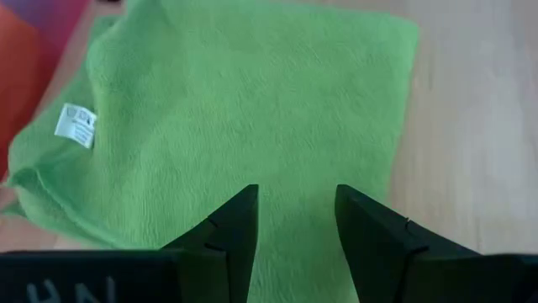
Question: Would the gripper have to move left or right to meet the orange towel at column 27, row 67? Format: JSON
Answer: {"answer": "left"}

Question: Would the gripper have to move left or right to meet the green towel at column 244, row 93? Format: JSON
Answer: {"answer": "left"}

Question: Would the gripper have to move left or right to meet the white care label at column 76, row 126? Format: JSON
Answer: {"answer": "left"}

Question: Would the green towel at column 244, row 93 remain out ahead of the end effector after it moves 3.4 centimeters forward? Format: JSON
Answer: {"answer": true}

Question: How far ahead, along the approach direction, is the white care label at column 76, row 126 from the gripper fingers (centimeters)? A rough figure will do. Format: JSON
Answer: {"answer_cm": 6}

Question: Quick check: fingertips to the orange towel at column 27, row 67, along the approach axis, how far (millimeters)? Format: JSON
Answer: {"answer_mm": 107}

